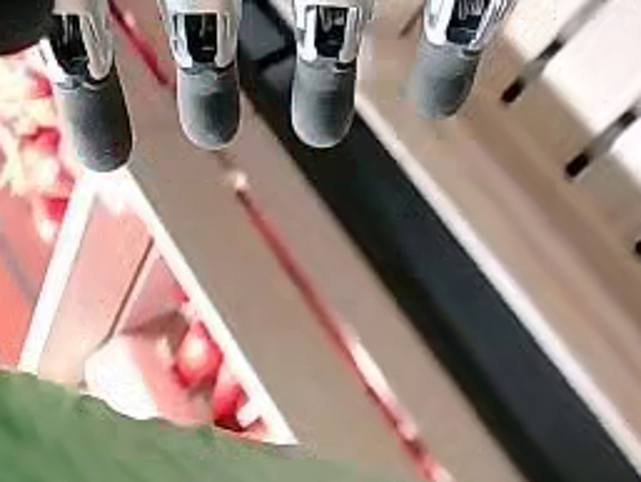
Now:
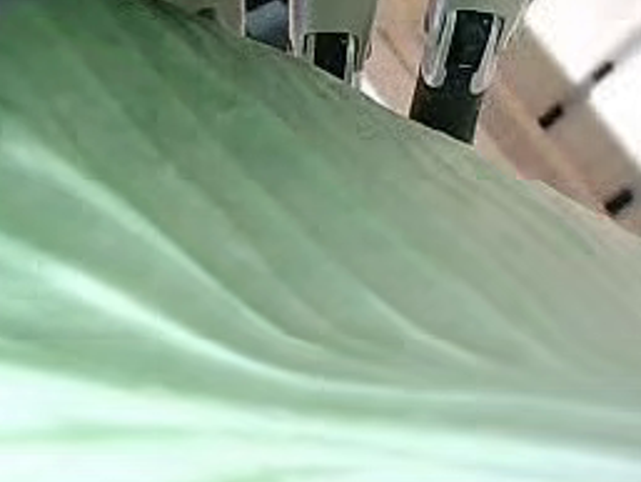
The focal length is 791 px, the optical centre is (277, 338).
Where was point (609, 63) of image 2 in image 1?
[631, 112]
